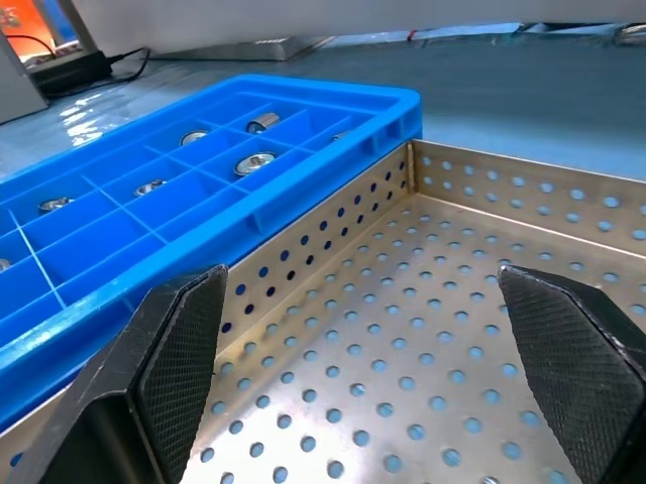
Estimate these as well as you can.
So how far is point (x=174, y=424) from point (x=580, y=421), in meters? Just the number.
0.07

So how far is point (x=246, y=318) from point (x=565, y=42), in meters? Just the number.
0.46

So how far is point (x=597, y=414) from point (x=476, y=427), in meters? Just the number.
0.09

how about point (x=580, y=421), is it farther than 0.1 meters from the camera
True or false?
False.

